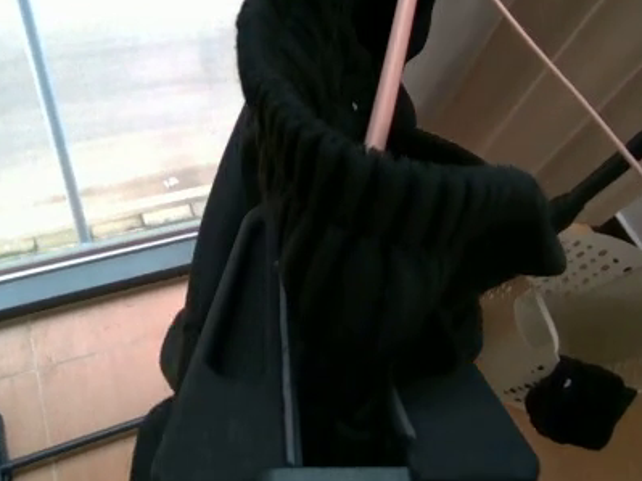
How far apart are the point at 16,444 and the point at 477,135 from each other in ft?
3.41

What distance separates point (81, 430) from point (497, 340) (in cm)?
92.7

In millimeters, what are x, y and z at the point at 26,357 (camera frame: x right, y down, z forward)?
(-635, 254, 1088)

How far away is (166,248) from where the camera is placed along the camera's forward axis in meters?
1.25

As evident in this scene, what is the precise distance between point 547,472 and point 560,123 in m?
0.86

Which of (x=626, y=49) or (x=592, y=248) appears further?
(x=592, y=248)

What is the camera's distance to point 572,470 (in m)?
1.33

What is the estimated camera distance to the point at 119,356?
1.15 meters

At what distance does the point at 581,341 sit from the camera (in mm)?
1437

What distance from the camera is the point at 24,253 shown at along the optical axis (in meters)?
1.11

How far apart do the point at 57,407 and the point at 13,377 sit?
0.377ft

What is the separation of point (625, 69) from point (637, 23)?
95 millimetres

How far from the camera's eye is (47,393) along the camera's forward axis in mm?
1067

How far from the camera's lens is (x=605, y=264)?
1.32 metres

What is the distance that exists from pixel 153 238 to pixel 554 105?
87.9 centimetres

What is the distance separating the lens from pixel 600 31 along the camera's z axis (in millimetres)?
755

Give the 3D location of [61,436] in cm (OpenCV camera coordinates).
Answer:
(-52.9, 40.2, 103.5)

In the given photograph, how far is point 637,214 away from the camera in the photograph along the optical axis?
1617 millimetres

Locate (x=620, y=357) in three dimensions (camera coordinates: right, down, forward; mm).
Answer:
(721, 284, 1340)

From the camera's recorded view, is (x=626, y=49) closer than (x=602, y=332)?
Yes
